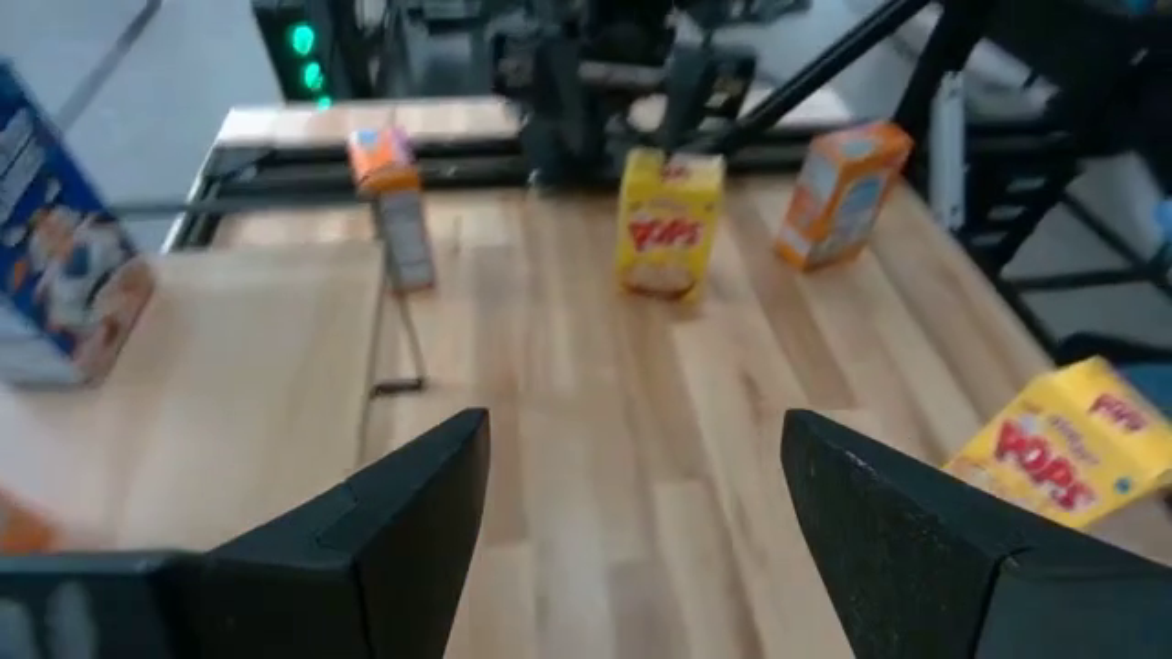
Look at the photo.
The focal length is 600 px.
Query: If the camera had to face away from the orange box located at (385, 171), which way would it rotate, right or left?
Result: Right
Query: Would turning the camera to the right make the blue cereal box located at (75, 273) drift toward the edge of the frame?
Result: Yes
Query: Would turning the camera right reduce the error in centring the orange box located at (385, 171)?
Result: No
